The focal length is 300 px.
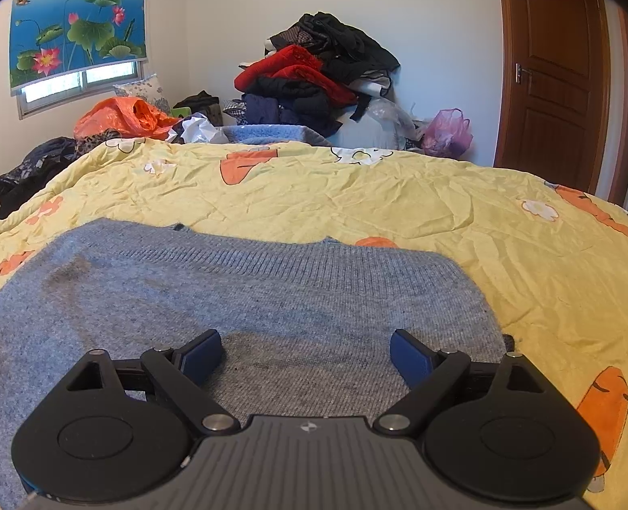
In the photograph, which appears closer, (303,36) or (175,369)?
(175,369)

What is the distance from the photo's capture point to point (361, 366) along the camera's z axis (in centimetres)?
11.9

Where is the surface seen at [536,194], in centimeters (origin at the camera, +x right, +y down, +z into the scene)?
(33.3, -9.3, 35.2)

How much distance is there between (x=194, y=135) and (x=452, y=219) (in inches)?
26.60

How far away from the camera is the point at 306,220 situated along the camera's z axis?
29.5cm

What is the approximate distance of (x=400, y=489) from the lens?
3.8 centimetres

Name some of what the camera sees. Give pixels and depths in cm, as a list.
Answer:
- yellow quilt [391,195]: 33.2 cm
- grey sweater [270,300]: 17.7 cm

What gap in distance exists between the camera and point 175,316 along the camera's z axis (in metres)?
0.162

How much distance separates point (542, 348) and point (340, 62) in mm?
1737

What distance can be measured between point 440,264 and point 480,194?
0.208 m

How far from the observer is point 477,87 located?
155.9cm

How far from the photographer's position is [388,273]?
0.193 m

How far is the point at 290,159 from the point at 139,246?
294 millimetres

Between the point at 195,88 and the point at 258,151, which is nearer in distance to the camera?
the point at 258,151

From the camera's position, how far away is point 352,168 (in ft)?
1.297

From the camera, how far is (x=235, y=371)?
11.7 cm

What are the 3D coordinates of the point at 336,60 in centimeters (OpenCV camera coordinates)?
(13.2, -110.2, 144.4)

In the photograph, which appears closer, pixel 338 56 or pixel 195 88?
pixel 338 56
